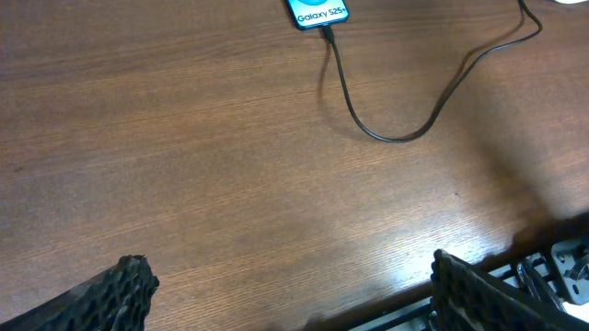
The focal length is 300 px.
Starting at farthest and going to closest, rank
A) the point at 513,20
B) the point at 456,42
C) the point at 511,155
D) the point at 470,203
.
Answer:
the point at 513,20
the point at 456,42
the point at 511,155
the point at 470,203

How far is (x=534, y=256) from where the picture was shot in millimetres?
351

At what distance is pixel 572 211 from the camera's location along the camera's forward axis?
39.7cm

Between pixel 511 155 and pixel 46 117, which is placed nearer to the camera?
pixel 46 117

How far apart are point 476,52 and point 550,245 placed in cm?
27.6

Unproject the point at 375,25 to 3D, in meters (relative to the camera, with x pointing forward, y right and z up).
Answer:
(0.407, 0.110, 0.193)

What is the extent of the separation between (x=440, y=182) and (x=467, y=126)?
0.094m

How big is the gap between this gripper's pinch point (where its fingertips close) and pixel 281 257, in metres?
0.222

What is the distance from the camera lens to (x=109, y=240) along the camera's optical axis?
0.281 m

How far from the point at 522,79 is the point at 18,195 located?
0.634 metres

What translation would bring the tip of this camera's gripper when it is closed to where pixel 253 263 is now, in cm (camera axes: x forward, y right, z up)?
(20.7, -4.1, -6.5)

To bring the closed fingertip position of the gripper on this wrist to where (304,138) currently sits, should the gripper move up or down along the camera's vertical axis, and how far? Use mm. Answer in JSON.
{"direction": "up", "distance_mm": 65}

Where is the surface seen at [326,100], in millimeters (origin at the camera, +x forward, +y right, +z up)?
(363, 38, 79)

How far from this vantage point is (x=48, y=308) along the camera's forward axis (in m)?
0.061

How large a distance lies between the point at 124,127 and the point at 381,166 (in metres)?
0.287

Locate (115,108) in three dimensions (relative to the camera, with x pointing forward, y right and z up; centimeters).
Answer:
(31.1, -18.8, 6.0)

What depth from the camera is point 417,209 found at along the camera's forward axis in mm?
352

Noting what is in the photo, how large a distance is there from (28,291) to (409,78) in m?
0.468

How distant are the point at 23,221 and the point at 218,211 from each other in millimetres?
174

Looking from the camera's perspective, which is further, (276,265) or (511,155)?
(511,155)

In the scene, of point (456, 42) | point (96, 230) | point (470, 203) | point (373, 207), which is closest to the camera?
point (96, 230)

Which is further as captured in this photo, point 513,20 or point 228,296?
point 513,20

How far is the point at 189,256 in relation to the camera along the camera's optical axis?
292mm

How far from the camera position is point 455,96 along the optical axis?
0.404 metres

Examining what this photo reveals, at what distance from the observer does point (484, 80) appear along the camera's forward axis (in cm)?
42.2

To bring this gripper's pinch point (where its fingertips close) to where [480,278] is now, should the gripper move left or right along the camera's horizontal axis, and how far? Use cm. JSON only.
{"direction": "right", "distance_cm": 4.8}

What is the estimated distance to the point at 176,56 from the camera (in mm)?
338
